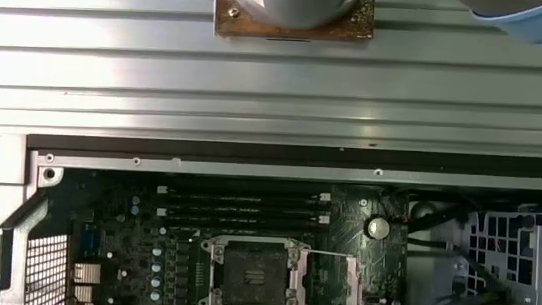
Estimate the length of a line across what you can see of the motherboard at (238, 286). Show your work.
True span ≈ 30.3 cm
Endpoints: (73, 283), (404, 290)
Span in pixels = √((404 − 73)² + (290 − 283)²) = 331 px
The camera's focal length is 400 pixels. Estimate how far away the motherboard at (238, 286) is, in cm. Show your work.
Distance from the camera = focal length × true span / span in pixels = 400 × 30.3 / 331 = 36.6 cm
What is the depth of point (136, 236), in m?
0.374
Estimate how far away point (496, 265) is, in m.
0.336
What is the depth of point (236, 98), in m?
0.399
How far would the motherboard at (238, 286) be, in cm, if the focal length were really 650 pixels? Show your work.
Distance from the camera = focal length × true span / span in pixels = 650 × 30.3 / 331 = 59.5 cm
